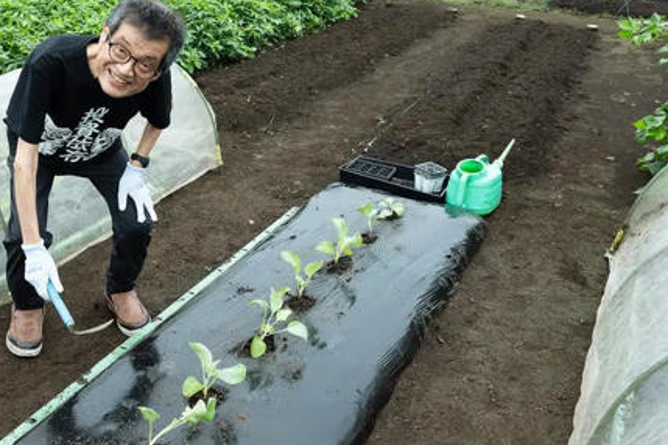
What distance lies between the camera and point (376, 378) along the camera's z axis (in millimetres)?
3128

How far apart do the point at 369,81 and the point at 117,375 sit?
531 centimetres

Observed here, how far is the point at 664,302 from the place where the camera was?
2817 millimetres

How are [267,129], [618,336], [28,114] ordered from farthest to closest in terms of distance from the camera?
[267,129] → [618,336] → [28,114]

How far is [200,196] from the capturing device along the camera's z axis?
4.79 m

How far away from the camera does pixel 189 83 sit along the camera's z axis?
4.88m

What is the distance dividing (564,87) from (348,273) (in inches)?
193

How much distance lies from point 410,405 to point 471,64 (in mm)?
5602

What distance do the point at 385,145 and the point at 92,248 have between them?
106 inches

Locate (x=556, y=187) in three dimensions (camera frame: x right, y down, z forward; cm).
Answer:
(164, -28, 547)

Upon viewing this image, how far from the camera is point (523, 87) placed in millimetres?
7306

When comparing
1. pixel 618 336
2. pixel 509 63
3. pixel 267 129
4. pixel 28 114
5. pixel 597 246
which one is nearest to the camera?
pixel 28 114

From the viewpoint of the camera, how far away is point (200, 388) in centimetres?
272

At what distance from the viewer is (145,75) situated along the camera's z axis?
98.6 inches

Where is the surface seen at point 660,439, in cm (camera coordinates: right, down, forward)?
(91, 61, 218)

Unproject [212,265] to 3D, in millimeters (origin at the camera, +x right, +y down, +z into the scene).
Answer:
(-720, 251, 4080)

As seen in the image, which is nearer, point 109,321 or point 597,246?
point 109,321

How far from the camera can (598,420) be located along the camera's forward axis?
8.49 feet

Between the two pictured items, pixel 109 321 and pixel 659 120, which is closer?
pixel 109 321

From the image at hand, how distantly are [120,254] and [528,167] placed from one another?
3.55m

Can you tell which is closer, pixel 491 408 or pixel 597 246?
pixel 491 408

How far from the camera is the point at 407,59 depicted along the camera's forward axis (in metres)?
8.47

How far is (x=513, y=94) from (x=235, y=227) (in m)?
3.75
